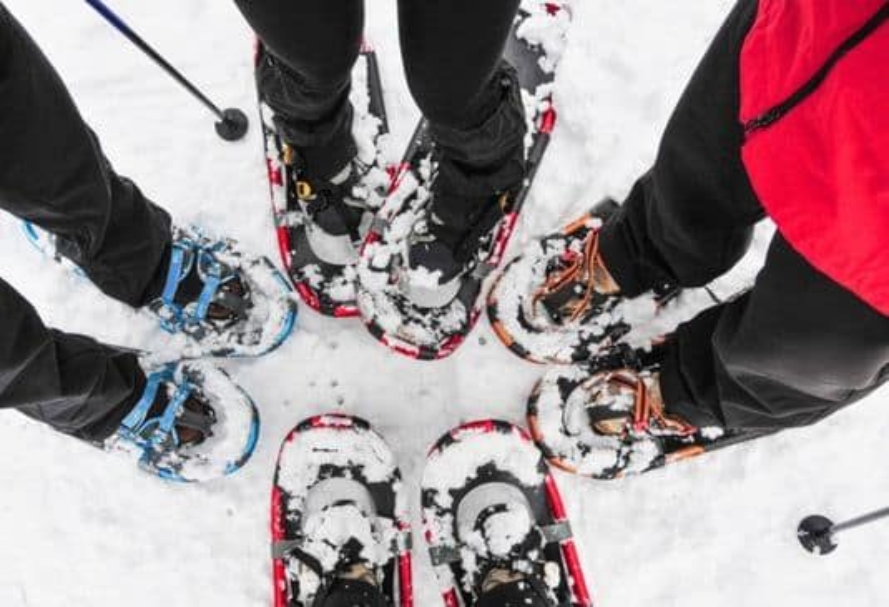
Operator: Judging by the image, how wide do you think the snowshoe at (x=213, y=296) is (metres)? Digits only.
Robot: 0.20
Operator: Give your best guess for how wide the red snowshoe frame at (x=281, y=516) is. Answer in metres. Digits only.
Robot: 0.22
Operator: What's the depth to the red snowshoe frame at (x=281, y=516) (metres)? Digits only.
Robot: 1.59
